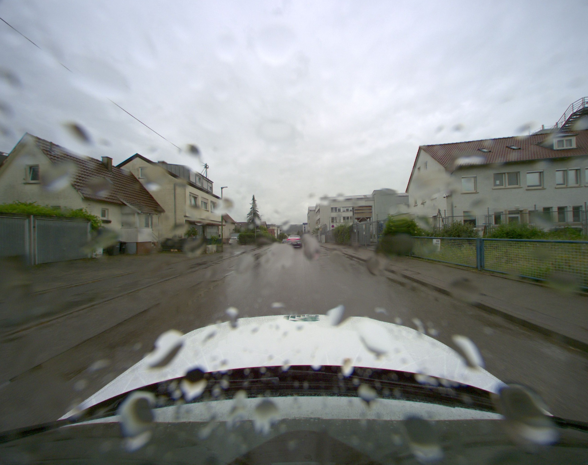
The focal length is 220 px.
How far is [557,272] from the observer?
16.9ft

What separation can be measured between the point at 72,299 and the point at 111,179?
52.0 feet

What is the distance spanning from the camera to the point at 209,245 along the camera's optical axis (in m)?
21.1

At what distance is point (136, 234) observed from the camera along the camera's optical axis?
16.3 metres

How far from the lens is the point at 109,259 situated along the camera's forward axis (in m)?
13.0

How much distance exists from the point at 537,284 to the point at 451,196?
671 inches

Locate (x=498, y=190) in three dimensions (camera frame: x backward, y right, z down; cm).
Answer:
(-1918, 1746, -347)

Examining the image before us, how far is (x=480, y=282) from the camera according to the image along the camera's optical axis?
586 centimetres

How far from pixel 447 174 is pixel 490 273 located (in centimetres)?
1651

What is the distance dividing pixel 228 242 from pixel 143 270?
143 ft

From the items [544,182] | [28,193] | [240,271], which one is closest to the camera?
[240,271]

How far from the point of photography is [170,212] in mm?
21160

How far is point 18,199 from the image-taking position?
43.6 feet

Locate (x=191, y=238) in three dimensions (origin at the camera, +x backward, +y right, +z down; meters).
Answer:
(-21.58, -10.46, 0.71)

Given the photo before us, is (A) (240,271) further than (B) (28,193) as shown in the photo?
No

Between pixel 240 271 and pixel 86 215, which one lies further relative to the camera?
pixel 86 215

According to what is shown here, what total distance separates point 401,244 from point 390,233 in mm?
1023

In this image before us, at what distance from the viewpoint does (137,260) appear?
1315 centimetres

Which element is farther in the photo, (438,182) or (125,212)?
(438,182)

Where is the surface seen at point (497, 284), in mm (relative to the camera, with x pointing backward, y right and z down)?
(-5582, 5058, 1331)

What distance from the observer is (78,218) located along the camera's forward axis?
12580 millimetres

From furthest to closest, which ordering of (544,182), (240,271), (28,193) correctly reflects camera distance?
(544,182) → (28,193) → (240,271)

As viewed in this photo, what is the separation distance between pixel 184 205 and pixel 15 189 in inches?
394
